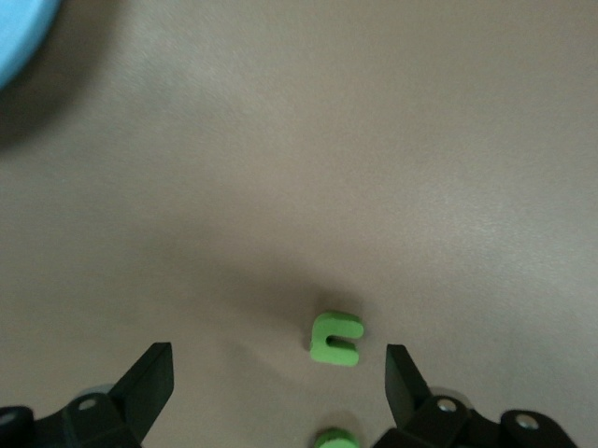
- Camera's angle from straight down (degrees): 7
